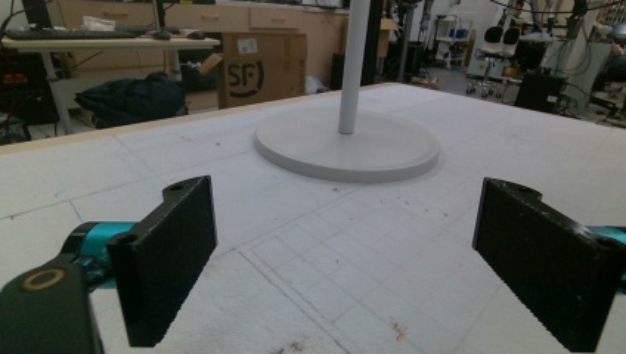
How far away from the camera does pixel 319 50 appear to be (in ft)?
9.734

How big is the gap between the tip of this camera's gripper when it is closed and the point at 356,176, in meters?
0.177

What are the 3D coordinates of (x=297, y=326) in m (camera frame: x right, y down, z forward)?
(-0.008, 0.073, 0.155)

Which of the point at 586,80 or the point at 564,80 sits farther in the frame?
the point at 586,80

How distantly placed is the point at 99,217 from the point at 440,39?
12.953ft

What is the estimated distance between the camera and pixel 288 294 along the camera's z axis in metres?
0.173

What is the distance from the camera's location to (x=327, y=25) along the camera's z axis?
2923 millimetres

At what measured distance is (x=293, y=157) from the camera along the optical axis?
30.5 centimetres

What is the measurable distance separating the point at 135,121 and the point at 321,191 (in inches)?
39.94

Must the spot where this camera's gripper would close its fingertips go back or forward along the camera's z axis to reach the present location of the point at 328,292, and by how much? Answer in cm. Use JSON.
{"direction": "forward", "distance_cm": 6.1}

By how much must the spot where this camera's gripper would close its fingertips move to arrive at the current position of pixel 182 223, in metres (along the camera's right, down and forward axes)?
(-0.043, 0.004, -0.032)

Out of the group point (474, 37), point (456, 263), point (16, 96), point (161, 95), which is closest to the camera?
point (456, 263)

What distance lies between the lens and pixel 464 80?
3.497 metres

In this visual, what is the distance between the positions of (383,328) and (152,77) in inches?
48.14

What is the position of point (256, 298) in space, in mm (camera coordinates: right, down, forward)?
(-30, 64, 169)

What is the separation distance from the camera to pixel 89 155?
314 mm

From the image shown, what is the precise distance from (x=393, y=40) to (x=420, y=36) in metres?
0.377

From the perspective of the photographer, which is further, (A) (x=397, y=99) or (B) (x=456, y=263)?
(A) (x=397, y=99)

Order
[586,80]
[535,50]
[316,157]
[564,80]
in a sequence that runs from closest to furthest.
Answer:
1. [316,157]
2. [564,80]
3. [586,80]
4. [535,50]

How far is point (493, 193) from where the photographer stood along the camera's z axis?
8.5 cm

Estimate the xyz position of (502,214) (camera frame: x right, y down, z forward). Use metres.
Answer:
(0.048, 0.010, 0.081)

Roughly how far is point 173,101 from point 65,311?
118.0 cm

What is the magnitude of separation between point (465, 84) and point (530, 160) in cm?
346.0

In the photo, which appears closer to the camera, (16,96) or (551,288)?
(551,288)

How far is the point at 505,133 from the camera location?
0.444 meters

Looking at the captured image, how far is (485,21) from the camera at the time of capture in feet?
10.830

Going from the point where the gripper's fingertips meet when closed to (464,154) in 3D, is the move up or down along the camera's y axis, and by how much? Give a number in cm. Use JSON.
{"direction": "up", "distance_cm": 3.4}
